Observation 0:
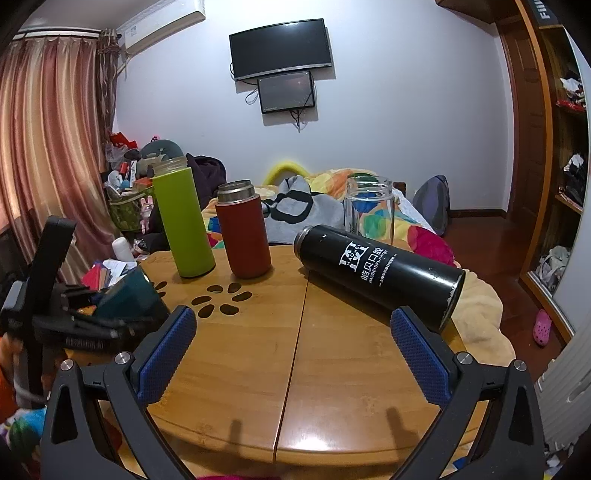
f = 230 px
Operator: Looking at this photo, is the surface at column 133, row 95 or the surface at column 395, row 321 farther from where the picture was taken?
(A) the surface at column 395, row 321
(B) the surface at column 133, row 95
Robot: (B) the surface at column 133, row 95
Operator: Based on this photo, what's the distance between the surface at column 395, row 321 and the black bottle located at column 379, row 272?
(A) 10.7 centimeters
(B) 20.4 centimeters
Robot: (A) 10.7 centimeters
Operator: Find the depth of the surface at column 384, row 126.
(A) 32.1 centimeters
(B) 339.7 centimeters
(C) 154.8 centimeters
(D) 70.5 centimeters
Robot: (C) 154.8 centimeters
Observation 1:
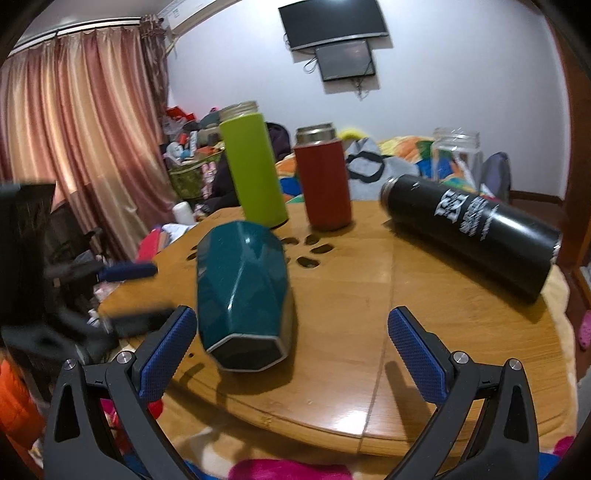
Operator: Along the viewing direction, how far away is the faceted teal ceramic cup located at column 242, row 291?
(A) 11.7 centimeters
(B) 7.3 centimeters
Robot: (A) 11.7 centimeters
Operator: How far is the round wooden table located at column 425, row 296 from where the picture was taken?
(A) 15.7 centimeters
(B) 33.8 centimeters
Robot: (A) 15.7 centimeters
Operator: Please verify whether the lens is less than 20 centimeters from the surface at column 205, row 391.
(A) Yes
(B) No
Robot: (A) Yes
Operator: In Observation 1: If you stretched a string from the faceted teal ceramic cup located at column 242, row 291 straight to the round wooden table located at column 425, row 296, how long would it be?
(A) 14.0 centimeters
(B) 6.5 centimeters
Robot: (A) 14.0 centimeters
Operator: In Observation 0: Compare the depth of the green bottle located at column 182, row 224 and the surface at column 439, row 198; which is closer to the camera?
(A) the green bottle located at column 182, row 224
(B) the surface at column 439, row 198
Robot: (A) the green bottle located at column 182, row 224
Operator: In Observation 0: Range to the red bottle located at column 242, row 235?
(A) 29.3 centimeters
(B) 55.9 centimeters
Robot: (A) 29.3 centimeters
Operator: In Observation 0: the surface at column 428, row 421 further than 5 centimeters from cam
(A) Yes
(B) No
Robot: (A) Yes
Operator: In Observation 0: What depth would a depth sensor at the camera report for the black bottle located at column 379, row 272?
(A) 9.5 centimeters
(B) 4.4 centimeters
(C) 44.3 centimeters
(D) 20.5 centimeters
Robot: (D) 20.5 centimeters
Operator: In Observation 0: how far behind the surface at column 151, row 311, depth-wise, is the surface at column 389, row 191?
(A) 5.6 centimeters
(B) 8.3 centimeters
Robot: (B) 8.3 centimeters
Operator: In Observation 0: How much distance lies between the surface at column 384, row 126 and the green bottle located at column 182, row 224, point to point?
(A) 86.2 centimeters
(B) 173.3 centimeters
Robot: (B) 173.3 centimeters
